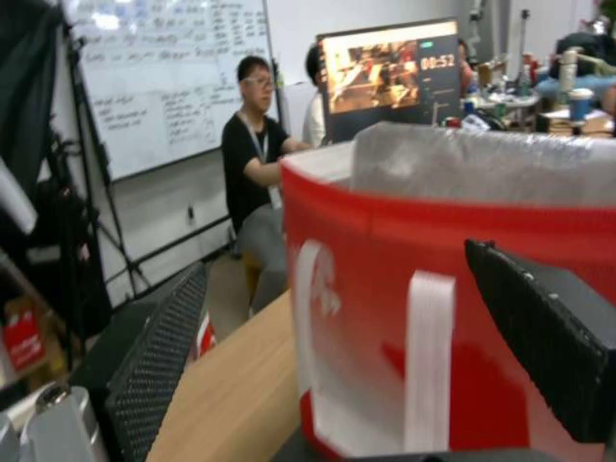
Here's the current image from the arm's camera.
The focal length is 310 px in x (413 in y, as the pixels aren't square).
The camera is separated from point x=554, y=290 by 8.2 centimeters.
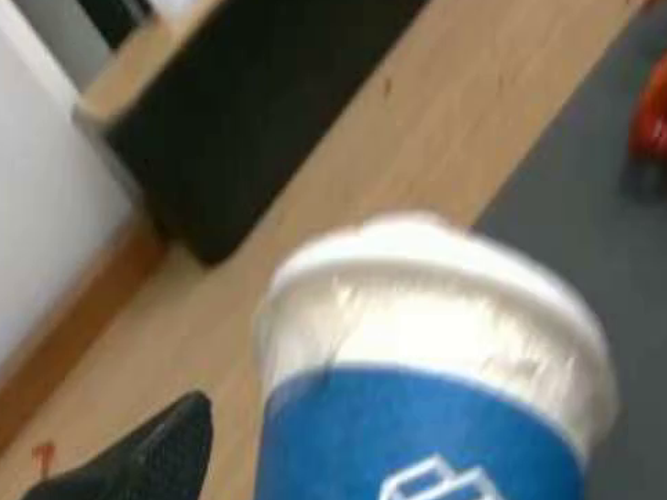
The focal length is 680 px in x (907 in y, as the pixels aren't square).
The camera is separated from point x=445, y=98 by 33.6 centimeters.
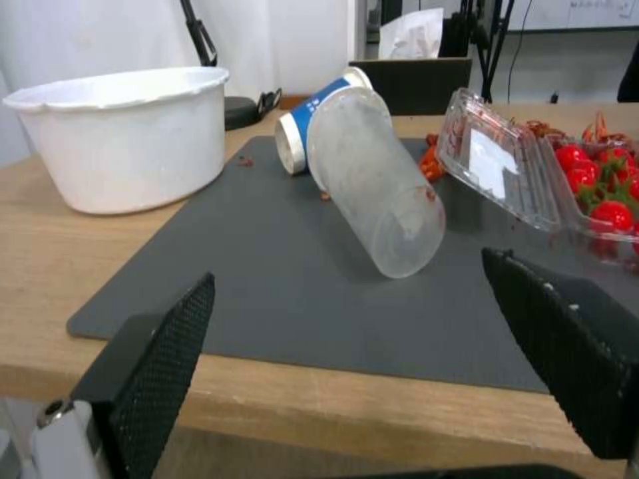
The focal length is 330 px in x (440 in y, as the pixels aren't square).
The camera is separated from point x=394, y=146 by 25.6 centimeters.
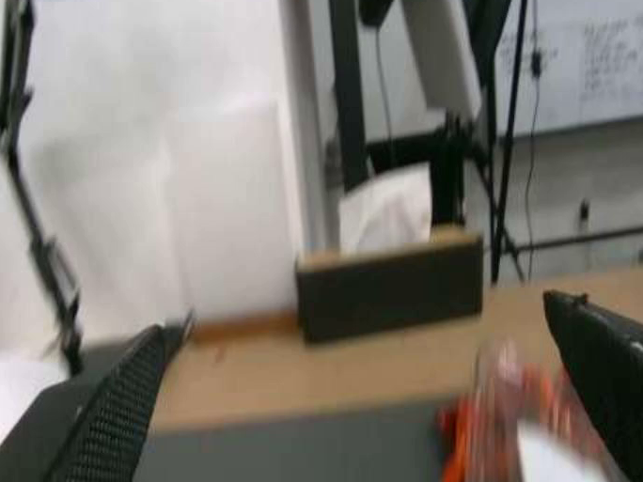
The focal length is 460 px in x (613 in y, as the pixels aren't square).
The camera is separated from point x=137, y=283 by 67.0 centimeters.
